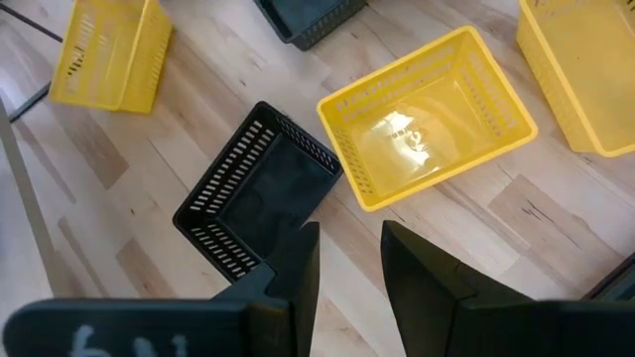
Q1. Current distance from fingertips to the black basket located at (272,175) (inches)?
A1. 10.4

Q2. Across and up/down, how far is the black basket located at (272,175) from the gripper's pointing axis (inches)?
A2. left by 2.6 and down by 2.6

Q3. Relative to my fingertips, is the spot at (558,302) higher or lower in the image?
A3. lower

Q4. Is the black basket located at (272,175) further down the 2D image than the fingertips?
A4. no

